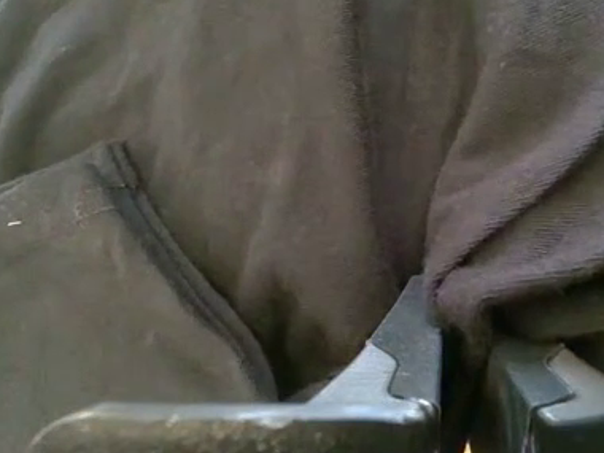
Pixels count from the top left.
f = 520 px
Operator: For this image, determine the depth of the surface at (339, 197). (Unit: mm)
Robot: The camera is 140 millimetres from the surface at (339, 197).
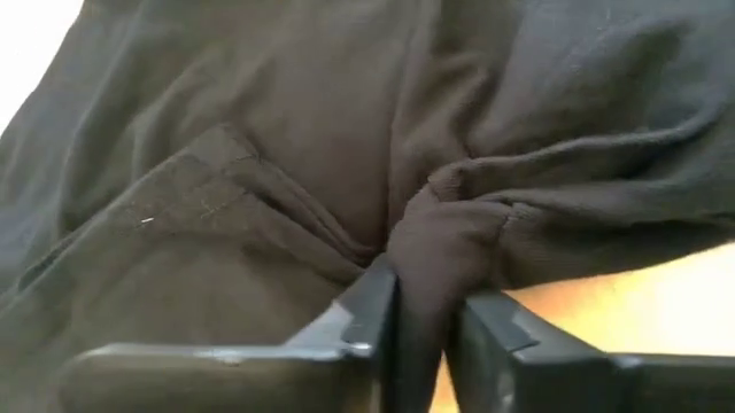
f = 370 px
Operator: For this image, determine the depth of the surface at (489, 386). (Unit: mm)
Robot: The camera is 65 millimetres from the surface at (489, 386).
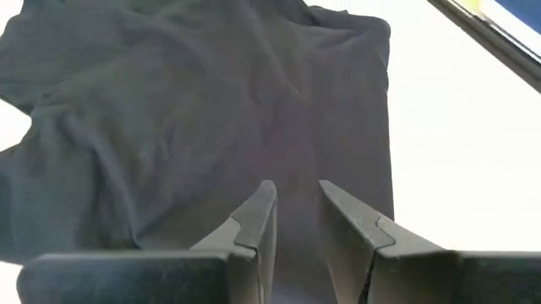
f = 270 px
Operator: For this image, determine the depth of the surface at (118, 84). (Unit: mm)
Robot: The camera is 265 millimetres from the surface at (118, 84).
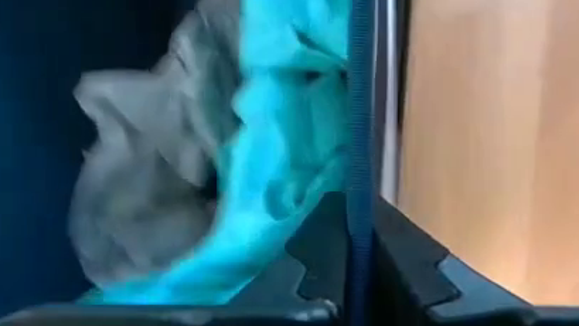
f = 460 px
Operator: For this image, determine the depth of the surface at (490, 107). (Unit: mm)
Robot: The camera is 316 millimetres from the surface at (490, 107).
